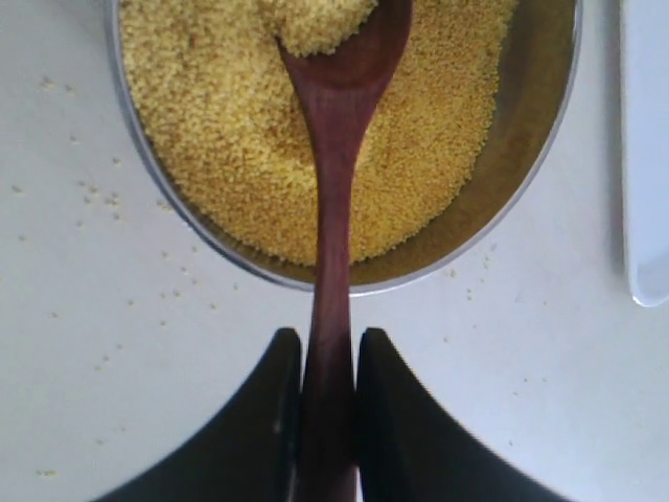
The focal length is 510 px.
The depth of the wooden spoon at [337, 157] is 4.7in.
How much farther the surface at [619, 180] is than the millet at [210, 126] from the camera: 6.1in.
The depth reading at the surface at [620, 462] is 15.3in.
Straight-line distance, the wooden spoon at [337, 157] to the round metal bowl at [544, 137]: 3.5in.
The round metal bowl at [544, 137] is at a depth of 6.9in.
